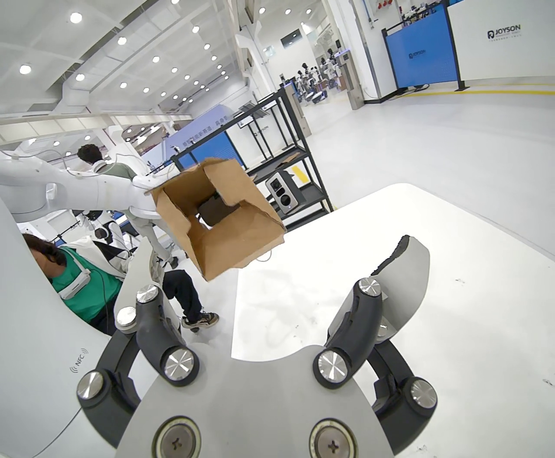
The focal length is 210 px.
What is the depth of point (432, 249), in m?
0.403
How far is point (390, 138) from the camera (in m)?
2.502
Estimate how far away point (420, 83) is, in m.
3.103
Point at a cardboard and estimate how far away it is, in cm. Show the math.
Location: (251, 229)
Edges: (187, 169), (250, 261)
Size in pixels = √((250 − 187)² + (261 − 169)²) = 112 px
True size ≈ 9.0 cm
Depth = focal length × true size / size in pixels = 210 × 9.0 / 112 = 16.9 cm
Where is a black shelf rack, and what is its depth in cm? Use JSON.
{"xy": [313, 197], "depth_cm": 147.7}
